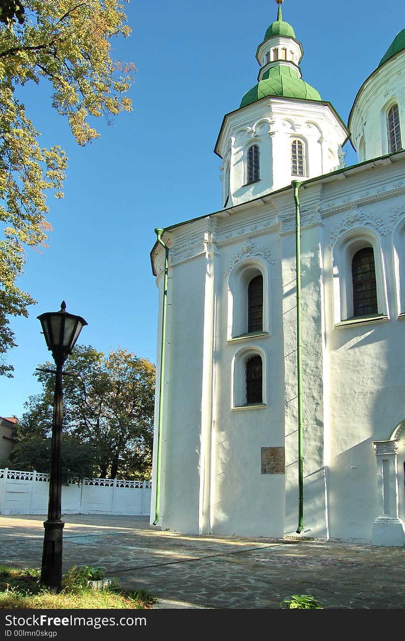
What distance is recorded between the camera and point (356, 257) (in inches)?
571

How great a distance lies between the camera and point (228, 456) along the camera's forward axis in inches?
579

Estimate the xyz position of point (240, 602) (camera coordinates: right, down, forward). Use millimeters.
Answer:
(370, 2783, 5344)

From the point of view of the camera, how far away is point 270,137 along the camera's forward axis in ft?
60.3

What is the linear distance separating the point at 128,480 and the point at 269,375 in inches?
706

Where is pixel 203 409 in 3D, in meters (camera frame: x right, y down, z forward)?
(0.02, 2.50, 15.16)

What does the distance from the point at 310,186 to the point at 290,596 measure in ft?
37.8

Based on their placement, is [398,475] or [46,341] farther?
[398,475]

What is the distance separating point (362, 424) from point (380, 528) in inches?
90.5

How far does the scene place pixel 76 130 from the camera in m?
12.3

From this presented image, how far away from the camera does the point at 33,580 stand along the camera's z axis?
18.1ft

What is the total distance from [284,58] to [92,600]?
854 inches

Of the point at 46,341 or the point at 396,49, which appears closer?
the point at 46,341

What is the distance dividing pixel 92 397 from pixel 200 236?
20161 millimetres

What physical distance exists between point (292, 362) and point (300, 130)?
8.84 metres

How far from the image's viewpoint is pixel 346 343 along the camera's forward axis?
13.6 meters

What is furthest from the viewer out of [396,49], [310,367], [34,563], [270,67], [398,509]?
[270,67]

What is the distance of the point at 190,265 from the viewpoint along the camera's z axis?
16844mm

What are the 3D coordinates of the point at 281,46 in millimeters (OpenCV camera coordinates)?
(3172, -10940, 21641)

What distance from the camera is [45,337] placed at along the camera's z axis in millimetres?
6246

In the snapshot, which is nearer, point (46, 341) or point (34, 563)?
point (46, 341)

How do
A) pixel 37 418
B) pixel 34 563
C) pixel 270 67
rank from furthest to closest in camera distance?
1. pixel 37 418
2. pixel 270 67
3. pixel 34 563
